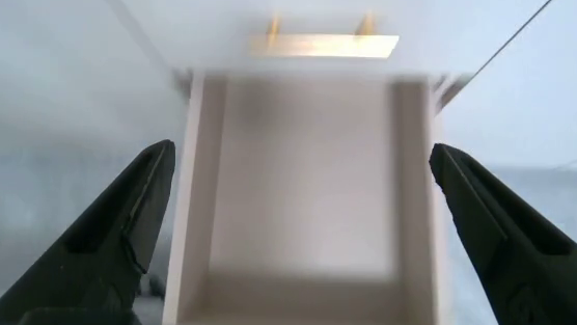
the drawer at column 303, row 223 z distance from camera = 591 mm
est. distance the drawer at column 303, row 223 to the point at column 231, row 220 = 126 mm
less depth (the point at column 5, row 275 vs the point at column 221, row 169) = The point at column 221, row 169
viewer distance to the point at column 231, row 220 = 596 mm
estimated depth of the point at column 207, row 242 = 560 mm
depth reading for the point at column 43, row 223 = 959 mm
